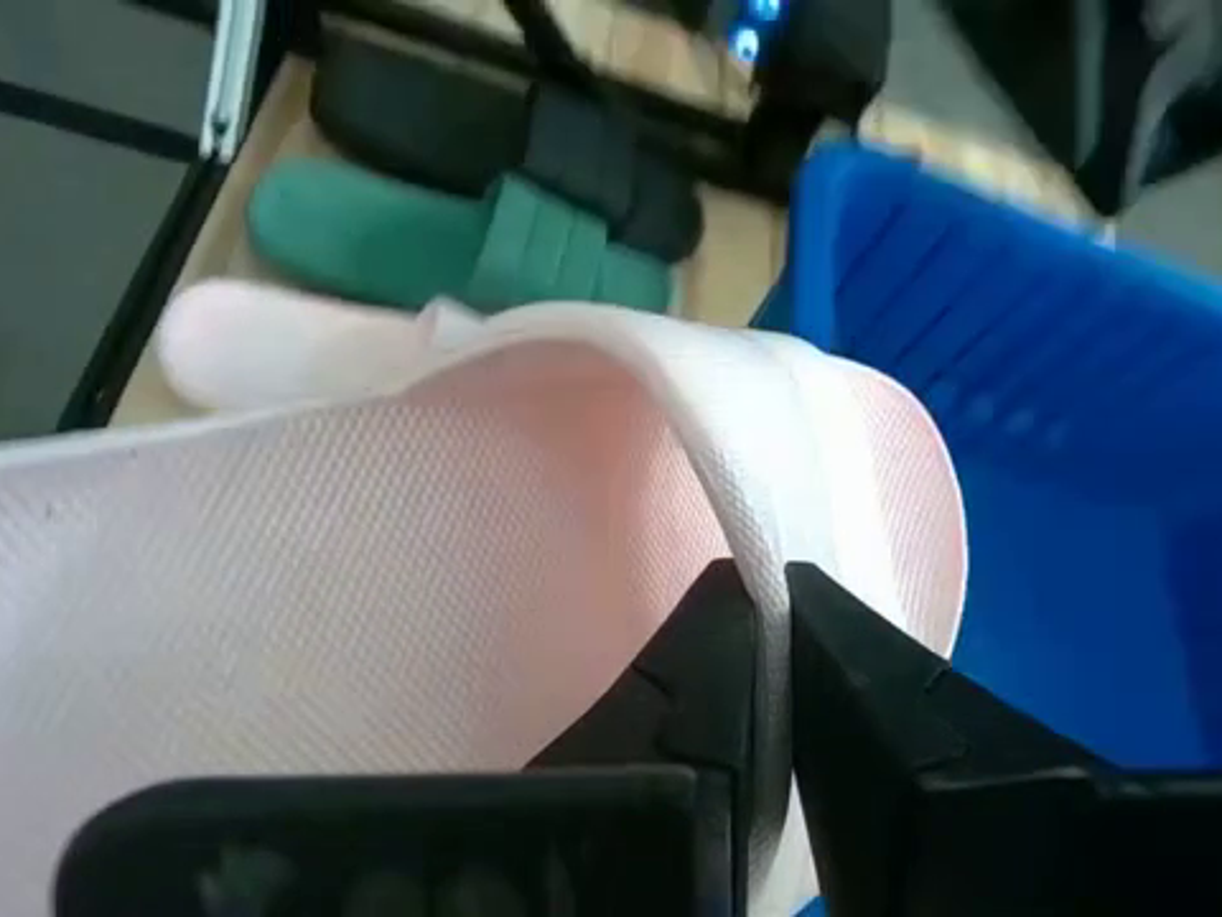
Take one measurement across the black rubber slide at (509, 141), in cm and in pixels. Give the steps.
True size: about 26.9 cm
Endpoints: (314, 81), (696, 199)
Apparent size = sqrt((696 - 314)^2 + (199 - 81)^2) = 400 px
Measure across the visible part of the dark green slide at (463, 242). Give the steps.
True size: about 24.8 cm
Endpoints: (249, 226), (647, 256)
Apparent size = sqrt((647 - 249)^2 + (256 - 226)^2) = 399 px
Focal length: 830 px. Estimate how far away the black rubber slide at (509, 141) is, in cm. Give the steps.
Distance from the camera = focal length * true size / apparent size = 830 * 26.9 / 400 = 55.8 cm
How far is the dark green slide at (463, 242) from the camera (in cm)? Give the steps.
Distance from the camera = focal length * true size / apparent size = 830 * 24.8 / 399 = 51.6 cm
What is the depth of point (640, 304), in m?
0.562
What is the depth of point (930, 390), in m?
0.551
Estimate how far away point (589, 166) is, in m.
0.561
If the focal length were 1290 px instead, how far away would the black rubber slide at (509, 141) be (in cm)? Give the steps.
Distance from the camera = focal length * true size / apparent size = 1290 * 26.9 / 400 = 86.8 cm
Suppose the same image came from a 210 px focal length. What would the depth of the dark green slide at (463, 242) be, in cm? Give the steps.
Distance from the camera = focal length * true size / apparent size = 210 * 24.8 / 399 = 13.1 cm
